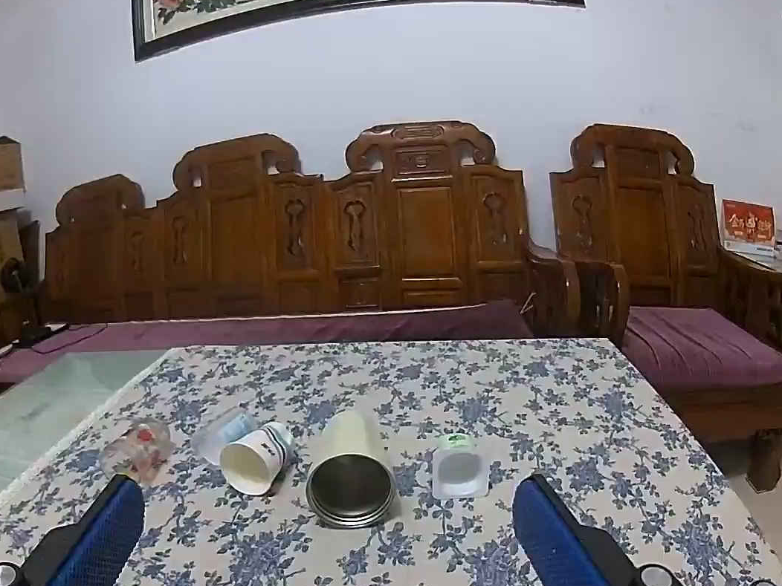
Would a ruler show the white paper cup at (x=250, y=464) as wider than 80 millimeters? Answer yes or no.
no
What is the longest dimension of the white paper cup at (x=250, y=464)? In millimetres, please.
95
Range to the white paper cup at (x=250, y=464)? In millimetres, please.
520
